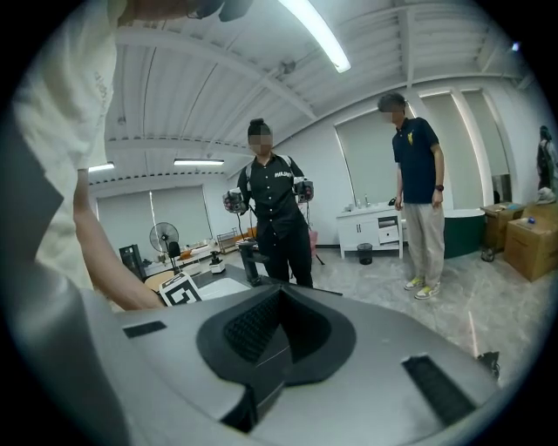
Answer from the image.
In this picture, how far from the camera is the spot at pixel (393, 236)? (in meters) Number only.
1.60

So is the spot at pixel (330, 198) further from the camera than 1.2 metres, would you say? True or false?
True.

What's the depth of the spot at pixel (382, 193) in this frame? (in meters) Number only.
2.11

